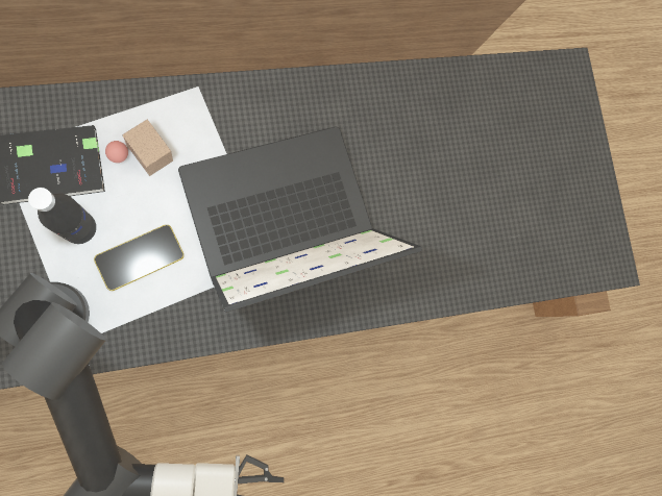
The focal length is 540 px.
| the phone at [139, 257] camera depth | 37.1 inches |
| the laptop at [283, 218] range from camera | 39.7 inches |
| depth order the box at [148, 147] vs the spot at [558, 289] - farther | the spot at [558, 289] |
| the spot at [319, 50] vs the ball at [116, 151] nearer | the ball at [116, 151] |
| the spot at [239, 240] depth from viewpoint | 38.8 inches |
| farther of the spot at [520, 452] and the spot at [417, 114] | the spot at [520, 452] |
